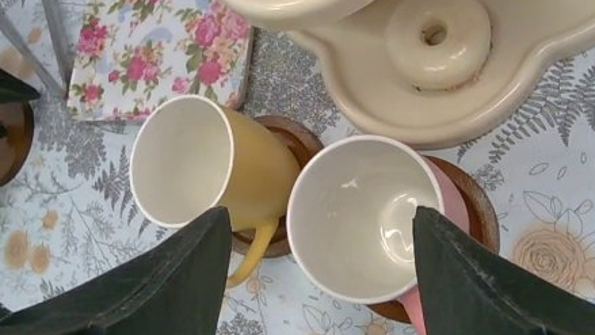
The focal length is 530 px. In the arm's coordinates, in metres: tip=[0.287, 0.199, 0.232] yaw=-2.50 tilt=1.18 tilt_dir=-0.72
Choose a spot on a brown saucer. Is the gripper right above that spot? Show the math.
Brown saucer: at (483, 219)
Where the gripper would land: (481, 260)
Offset right in the image ≈ 0.004 m
Offset up in the image ≈ 0.024 m
Image right, in the arm's axes = (cos(yaw), sin(yaw)) = (cos(-2.50), sin(-2.50)) = (-0.801, -0.598)
Image up, in the arm's axes = (-sin(yaw), cos(yaw)) = (0.598, -0.801)
Move = offset right × image right + offset up × image up = 0.004 × (-0.801, -0.598) + 0.024 × (0.598, -0.801) = (0.011, -0.022) m
Goal = tip + move = (0.287, 0.199) + (0.011, -0.022) = (0.298, 0.177) m
Distance to move = √(0.011² + (-0.022)²) = 0.025 m
Lined up (within 0.02 m)? 0.025 ≥ 0.02, so no
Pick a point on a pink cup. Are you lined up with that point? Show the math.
Pink cup: at (357, 195)
Where the gripper would land: (481, 260)
Offset right in the image ≈ -0.058 m
Offset up in the image ≈ 0.036 m
Image right, in the arm's axes = (cos(yaw), sin(yaw)) = (cos(-2.50), sin(-2.50)) = (-0.801, -0.598)
Image up, in the arm's axes = (-sin(yaw), cos(yaw)) = (0.598, -0.801)
Move = offset right × image right + offset up × image up = -0.058 × (-0.801, -0.598) + 0.036 × (0.598, -0.801) = (0.068, 0.006) m
Goal = tip + move = (0.287, 0.199) + (0.068, 0.006) = (0.355, 0.205) m
Distance to move = √(0.068² + 0.006²) = 0.068 m
Lined up (within 0.02 m)? 0.068 ≥ 0.02, so no
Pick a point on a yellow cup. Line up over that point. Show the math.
Yellow cup: at (203, 158)
Where the gripper would land: (481, 260)
Offset right in the image ≈ -0.169 m
Offset up in the image ≈ 0.070 m
Image right, in the arm's axes = (cos(yaw), sin(yaw)) = (cos(-2.50), sin(-2.50)) = (-0.801, -0.598)
Image up, in the arm's axes = (-sin(yaw), cos(yaw)) = (0.598, -0.801)
Move = offset right × image right + offset up × image up = -0.169 × (-0.801, -0.598) + 0.070 × (0.598, -0.801) = (0.177, 0.045) m
Goal = tip + move = (0.287, 0.199) + (0.177, 0.045) = (0.464, 0.244) m
Distance to move = √(0.177² + 0.045²) = 0.183 m
Lined up before moving (within 0.02 m)? 0.183 ≥ 0.02, so no
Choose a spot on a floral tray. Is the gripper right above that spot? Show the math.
Floral tray: at (157, 40)
Where the gripper would land: (481, 260)
Offset right in the image ≈ -0.283 m
Offset up in the image ≈ 0.210 m
Image right, in the arm's axes = (cos(yaw), sin(yaw)) = (cos(-2.50), sin(-2.50)) = (-0.801, -0.598)
Image up, in the arm's axes = (-sin(yaw), cos(yaw)) = (0.598, -0.801)
Move = offset right × image right + offset up × image up = -0.283 × (-0.801, -0.598) + 0.210 × (0.598, -0.801) = (0.352, 0.001) m
Goal = tip + move = (0.287, 0.199) + (0.352, 0.001) = (0.639, 0.200) m
Distance to move = √(0.352² + 0.001²) = 0.352 m
Lined up (within 0.02 m)? 0.352 ≥ 0.02, so no
